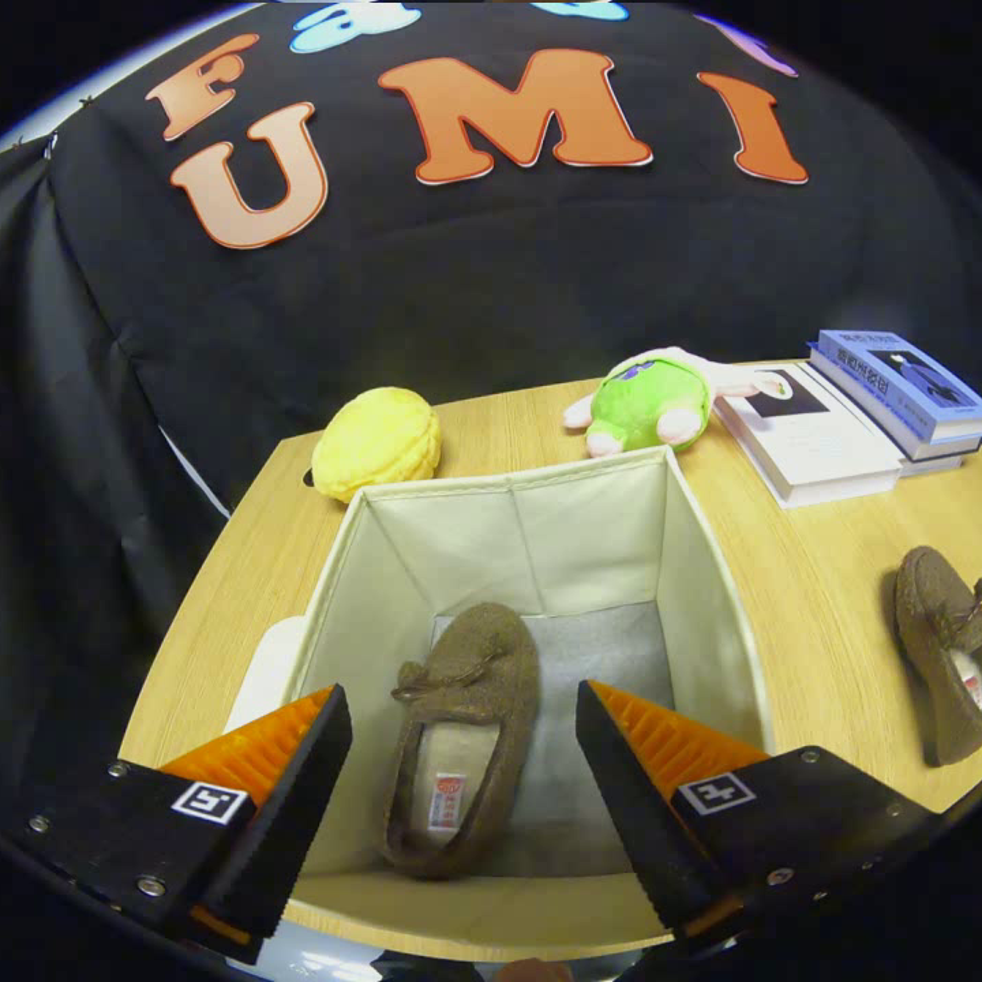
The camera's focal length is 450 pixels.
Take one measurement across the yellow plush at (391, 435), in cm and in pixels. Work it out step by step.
Real span ≈ 15.2 cm
Edges: (311, 461), (438, 421)
Span in the image = √((438 − 311)² + (461 − 421)²) = 133 px
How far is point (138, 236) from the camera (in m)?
0.500
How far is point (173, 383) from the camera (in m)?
0.736
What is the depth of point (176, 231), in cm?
51.4
